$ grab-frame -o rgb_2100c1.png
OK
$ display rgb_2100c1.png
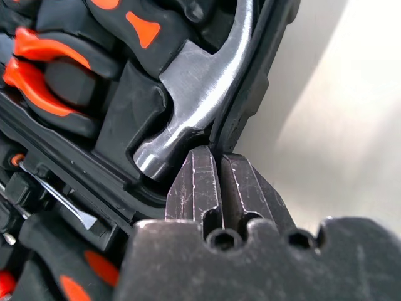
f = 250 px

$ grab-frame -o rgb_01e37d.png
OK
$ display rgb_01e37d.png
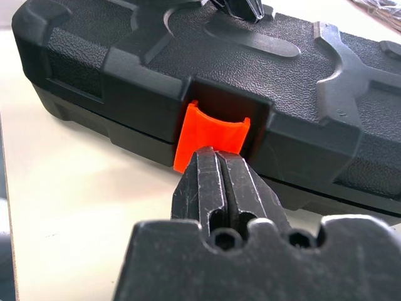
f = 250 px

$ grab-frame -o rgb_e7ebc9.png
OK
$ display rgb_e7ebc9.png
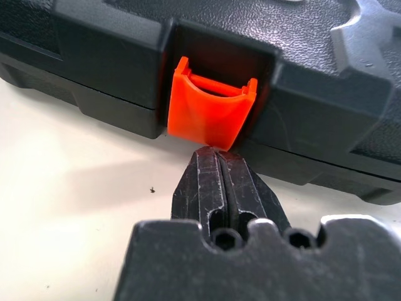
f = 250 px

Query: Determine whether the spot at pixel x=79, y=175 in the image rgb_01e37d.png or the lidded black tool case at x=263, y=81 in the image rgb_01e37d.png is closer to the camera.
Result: The lidded black tool case at x=263, y=81 in the image rgb_01e37d.png is closer.
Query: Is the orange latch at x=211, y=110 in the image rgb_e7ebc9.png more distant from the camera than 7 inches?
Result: no
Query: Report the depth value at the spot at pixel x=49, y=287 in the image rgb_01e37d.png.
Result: I'd say 4.2 inches.
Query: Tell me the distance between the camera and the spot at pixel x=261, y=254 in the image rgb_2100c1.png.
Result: 1.9 inches, roughly.
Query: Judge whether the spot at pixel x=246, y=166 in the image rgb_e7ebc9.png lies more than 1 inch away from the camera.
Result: yes
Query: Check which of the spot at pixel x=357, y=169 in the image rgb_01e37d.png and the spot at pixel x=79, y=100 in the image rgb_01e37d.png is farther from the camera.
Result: My answer is the spot at pixel x=79, y=100 in the image rgb_01e37d.png.
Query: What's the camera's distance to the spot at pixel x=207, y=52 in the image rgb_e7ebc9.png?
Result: Close to 2.9 inches.
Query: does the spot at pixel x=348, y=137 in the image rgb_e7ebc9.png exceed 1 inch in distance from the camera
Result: yes
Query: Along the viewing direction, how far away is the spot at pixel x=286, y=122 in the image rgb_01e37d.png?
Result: I'd estimate 3.9 inches.
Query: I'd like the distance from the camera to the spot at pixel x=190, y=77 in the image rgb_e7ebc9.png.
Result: Around 3.0 inches.
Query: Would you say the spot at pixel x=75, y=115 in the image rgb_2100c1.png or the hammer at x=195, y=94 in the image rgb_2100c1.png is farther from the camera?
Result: The spot at pixel x=75, y=115 in the image rgb_2100c1.png sits farther back.
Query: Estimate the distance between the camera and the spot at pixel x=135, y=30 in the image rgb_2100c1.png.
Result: The spot at pixel x=135, y=30 in the image rgb_2100c1.png sits about 4.8 inches away.
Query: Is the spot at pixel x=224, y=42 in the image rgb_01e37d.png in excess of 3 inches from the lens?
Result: yes
